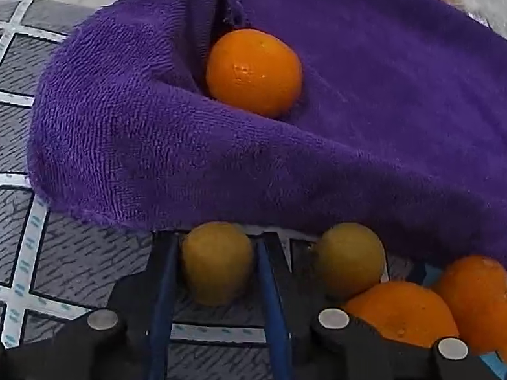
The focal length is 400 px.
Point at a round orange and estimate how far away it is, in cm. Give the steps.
Position in the image: (252, 71)
Opposite edges: (208, 57), (301, 86)
Size in the image = √((301 − 208)² + (86 − 57)²) = 97 px
Real size ≈ 3.9 cm
Distance from the camera = focal length × real size ÷ size in the image = 400 × 3.9 ÷ 97 = 16.1 cm
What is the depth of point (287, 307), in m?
0.082
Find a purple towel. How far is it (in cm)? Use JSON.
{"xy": [421, 129], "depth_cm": 20.0}
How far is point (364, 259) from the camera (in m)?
0.116
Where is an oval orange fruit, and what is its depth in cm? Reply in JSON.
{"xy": [403, 311], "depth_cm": 9.8}
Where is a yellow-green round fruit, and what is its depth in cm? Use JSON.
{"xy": [349, 252], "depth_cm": 11.7}
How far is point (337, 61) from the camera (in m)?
0.218
